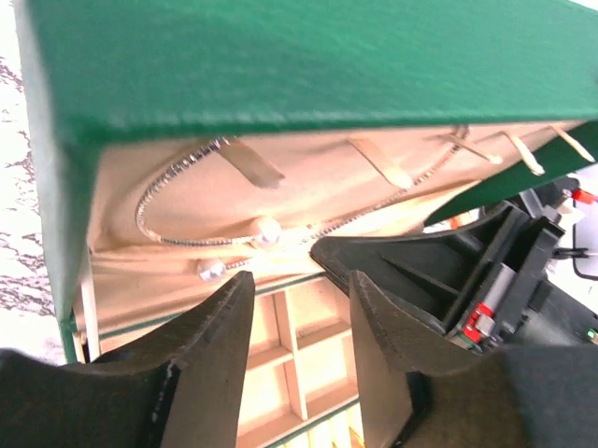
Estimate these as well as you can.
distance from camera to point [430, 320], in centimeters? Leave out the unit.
19.7

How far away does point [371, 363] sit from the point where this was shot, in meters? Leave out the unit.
0.083

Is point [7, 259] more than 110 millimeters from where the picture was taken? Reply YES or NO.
YES.

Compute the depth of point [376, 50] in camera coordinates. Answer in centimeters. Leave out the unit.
5.7

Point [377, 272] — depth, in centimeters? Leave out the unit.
22.1

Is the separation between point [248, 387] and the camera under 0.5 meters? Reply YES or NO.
YES.

